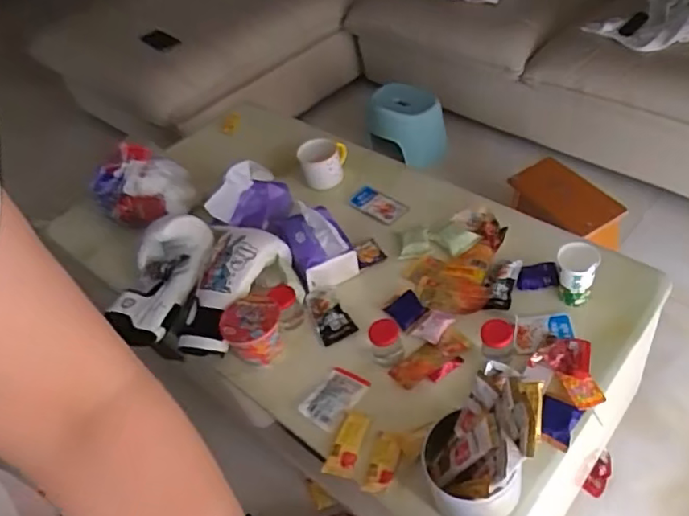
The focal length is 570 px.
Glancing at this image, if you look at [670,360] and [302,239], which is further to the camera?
[670,360]

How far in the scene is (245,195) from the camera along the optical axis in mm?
1218

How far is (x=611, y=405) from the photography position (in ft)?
3.494

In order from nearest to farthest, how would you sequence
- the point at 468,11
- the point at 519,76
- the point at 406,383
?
the point at 406,383 → the point at 519,76 → the point at 468,11

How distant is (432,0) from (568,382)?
5.140 feet

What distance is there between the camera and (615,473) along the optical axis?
44.28 inches

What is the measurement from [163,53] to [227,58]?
237 mm

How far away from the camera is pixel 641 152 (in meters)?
1.444

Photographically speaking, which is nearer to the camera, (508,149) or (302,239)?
(302,239)

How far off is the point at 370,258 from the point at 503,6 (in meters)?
1.160

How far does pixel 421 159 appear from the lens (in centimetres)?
202.5

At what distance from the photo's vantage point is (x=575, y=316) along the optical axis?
2.989 ft

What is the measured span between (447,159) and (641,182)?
752 mm

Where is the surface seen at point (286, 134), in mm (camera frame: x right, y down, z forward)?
(-144, -320, 1532)

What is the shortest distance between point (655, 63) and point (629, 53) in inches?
2.99

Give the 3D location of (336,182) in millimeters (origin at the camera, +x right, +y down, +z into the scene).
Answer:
(-14, -168, 1290)

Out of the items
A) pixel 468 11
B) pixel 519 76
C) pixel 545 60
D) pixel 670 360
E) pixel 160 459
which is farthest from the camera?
pixel 468 11

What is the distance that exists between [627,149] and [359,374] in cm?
104.5

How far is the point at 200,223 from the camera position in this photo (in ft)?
3.672

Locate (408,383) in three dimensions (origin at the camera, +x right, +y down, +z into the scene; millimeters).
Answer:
(101, 194, 884)

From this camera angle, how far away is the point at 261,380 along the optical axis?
987 millimetres

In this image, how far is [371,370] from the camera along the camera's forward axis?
944 millimetres

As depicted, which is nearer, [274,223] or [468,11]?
[274,223]
